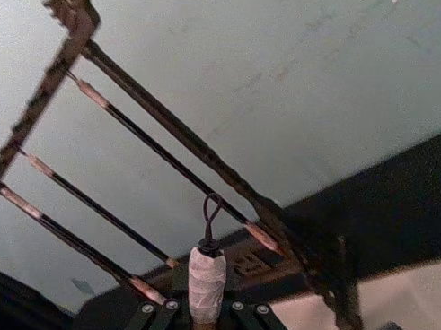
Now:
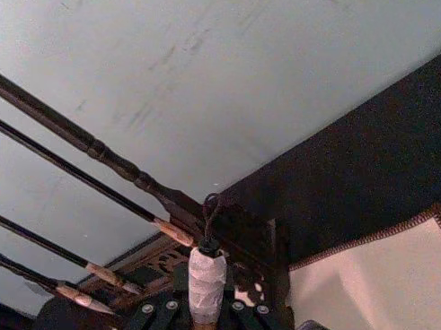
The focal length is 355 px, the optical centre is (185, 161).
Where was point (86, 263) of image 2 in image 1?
[167, 258]
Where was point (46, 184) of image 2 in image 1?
[115, 186]
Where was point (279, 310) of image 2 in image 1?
[350, 318]
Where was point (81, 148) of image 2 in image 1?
[196, 154]
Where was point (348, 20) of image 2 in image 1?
[427, 61]
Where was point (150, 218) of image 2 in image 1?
[242, 220]
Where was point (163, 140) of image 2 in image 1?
[234, 155]
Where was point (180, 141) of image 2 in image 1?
[250, 157]
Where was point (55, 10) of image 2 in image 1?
[161, 34]
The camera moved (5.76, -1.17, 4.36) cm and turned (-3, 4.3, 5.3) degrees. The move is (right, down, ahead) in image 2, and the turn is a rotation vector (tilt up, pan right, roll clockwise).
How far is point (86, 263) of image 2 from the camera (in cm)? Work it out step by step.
In image 1: (167, 258)
Lens distortion: small
Corrected for the turn = (167, 258) rotated by (3, -4.3, -5.3) degrees = (149, 241)
Shift in x = 149 − 86 = 63 px
Pixels from centre = 149 − 185 = -36 px
Depth = (focal length × move right − pixels from centre × move ahead) / shift = (355 × 5.76 − (-36) × 4.36) / 63 = (2044.8 − (-156.96)) / 63 = 2201.76 / 63 = 34.9 cm
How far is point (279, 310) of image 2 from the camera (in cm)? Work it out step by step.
In image 1: (350, 318)
Lens distortion: small
Corrected for the turn = (350, 318) rotated by (3, -4.3, -5.3) degrees = (328, 278)
Shift in x = 328 − 279 = 49 px
Pixels from centre = 328 − 185 = 143 px
Depth = (focal length × move right − pixels from centre × move ahead) / shift = (355 × 5.76 − 143 × 4.36) / 49 = (2044.8 − 623.48) / 49 = 1421.32 / 49 = 29.0 cm
